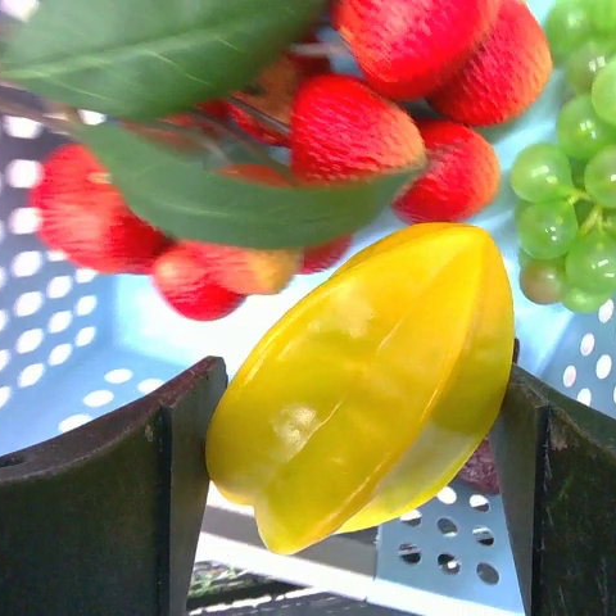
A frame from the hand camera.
How wide must the gripper open to fit around the yellow star fruit at <377, 374>?
Answer:
roughly 3.1 inches
how far the yellow star fruit at <377, 374> from the light-blue basket at <57, 384>
Answer:
roughly 5.9 inches
Need depth of the yellow star fruit at <377, 374> from the camera.
Answer:
roughly 3.9 inches
